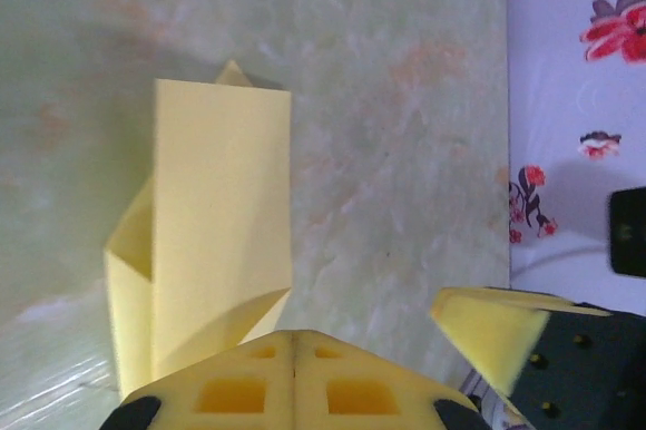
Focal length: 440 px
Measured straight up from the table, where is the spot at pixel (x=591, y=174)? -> 8.8 cm
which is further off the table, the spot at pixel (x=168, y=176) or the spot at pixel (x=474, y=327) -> The spot at pixel (x=474, y=327)
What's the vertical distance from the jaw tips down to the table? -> 8.7 cm
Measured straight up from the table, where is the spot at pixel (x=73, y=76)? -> 0.0 cm
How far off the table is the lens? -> 14.6 cm
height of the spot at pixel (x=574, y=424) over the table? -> 12.9 cm
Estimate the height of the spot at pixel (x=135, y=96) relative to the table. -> 0.0 cm
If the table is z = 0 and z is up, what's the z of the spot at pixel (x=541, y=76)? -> 3.0 cm
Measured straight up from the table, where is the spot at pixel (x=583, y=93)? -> 7.7 cm
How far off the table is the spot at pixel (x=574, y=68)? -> 6.8 cm
